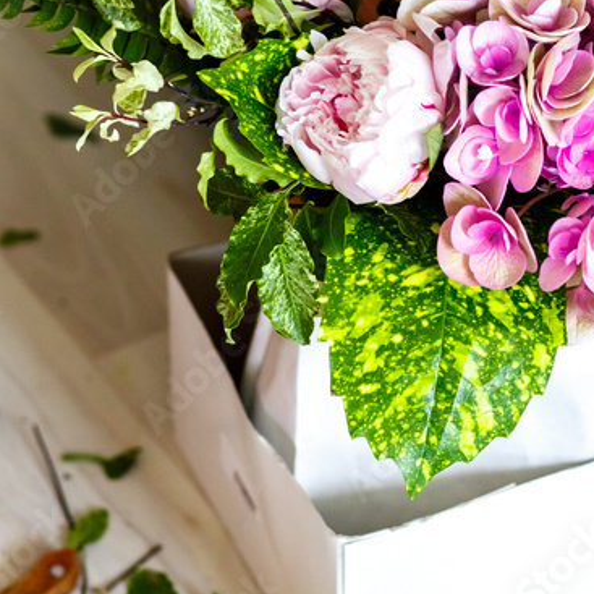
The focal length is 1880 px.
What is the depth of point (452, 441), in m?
0.737
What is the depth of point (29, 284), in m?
1.053
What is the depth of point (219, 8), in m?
0.703
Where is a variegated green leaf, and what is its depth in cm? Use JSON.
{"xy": [431, 347], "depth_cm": 73.2}
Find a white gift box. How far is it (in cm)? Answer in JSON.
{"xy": [543, 432], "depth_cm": 80.9}
